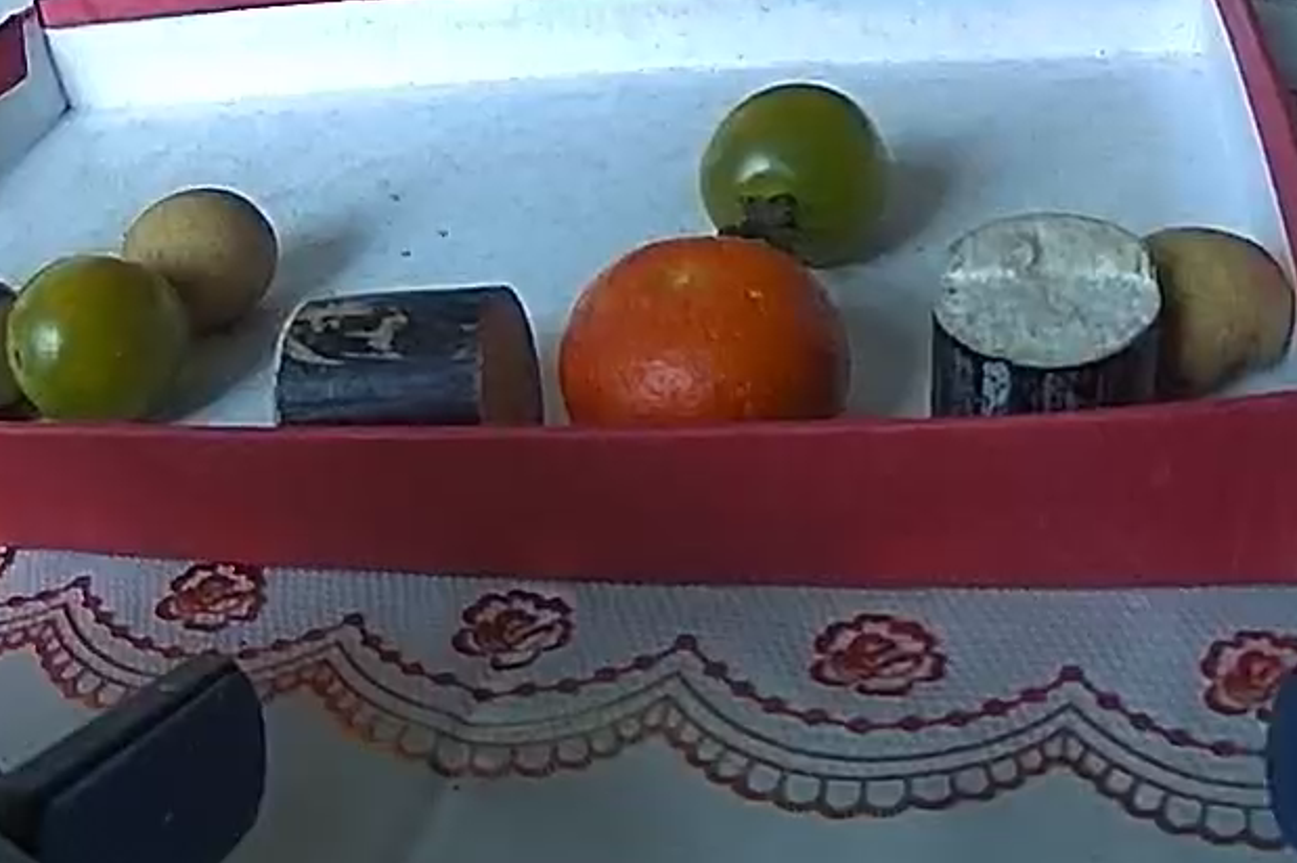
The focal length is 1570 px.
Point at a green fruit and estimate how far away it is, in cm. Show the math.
Location: (793, 170)
Opposite edges: (711, 138), (885, 199)
Apparent size = √((885 − 711)² + (199 − 138)²) = 184 px
Real size ≈ 3.3 cm
Depth = focal length × real size ÷ apparent size = 1570 × 3.3 ÷ 184 = 28.2 cm
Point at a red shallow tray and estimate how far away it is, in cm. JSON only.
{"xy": [1166, 491], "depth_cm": 19.9}
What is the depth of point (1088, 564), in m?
0.210
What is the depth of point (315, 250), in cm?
32.7
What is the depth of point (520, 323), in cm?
24.3
